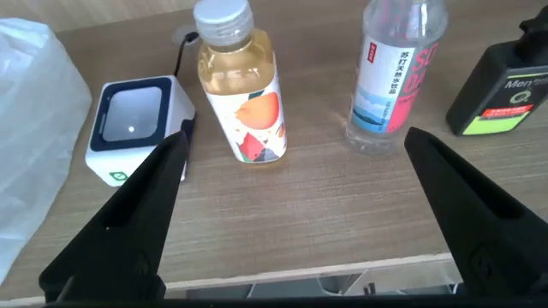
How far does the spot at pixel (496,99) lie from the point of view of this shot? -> about 26.4cm
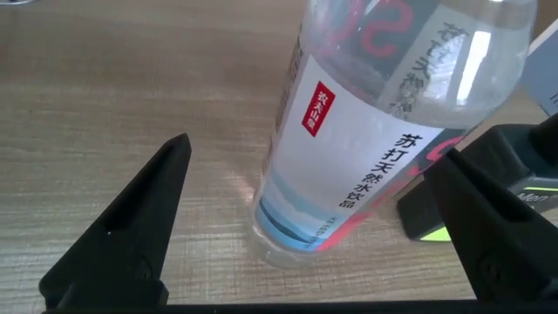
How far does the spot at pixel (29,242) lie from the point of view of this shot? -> about 16.1cm
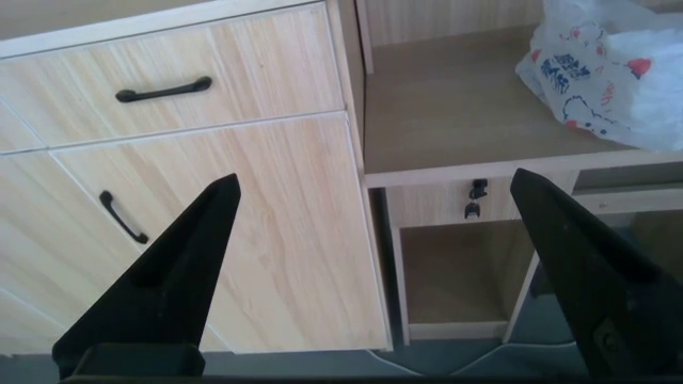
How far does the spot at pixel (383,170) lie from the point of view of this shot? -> about 48.1cm
